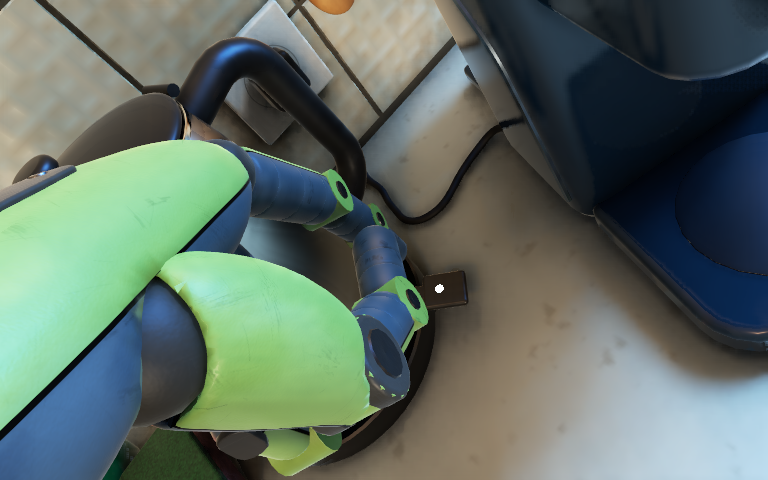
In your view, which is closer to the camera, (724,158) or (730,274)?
(730,274)

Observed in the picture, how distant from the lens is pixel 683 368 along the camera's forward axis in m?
0.30

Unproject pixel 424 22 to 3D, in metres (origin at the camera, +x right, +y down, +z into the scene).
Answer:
(0.039, -0.207, 0.525)

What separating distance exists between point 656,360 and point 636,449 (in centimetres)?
5.0

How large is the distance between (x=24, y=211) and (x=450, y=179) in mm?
402

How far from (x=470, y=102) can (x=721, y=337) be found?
293 millimetres

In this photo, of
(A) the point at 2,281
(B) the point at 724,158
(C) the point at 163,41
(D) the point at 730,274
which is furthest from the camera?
(C) the point at 163,41

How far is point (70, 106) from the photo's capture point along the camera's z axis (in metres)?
0.39

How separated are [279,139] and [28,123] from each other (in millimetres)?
188

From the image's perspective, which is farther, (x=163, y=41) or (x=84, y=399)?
(x=163, y=41)

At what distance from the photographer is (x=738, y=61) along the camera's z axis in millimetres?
162

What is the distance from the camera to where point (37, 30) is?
1.173 ft

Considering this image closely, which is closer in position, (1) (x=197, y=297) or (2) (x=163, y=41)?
(1) (x=197, y=297)

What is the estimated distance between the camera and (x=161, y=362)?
74mm

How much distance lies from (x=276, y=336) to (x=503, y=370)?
285 mm

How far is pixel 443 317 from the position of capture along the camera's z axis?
391mm

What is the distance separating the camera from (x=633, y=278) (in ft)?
1.10

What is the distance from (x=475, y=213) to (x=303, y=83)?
16.2 cm

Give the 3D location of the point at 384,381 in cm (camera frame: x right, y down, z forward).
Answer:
(0.0, 3.0, 11.7)

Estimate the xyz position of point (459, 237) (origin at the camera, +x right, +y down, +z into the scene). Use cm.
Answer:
(5.8, -0.2, 42.2)

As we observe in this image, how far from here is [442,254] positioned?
422 millimetres

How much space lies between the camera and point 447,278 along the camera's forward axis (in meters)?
0.37

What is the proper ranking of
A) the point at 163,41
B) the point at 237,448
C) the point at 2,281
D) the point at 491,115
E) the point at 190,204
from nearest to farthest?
the point at 2,281 → the point at 190,204 → the point at 237,448 → the point at 163,41 → the point at 491,115
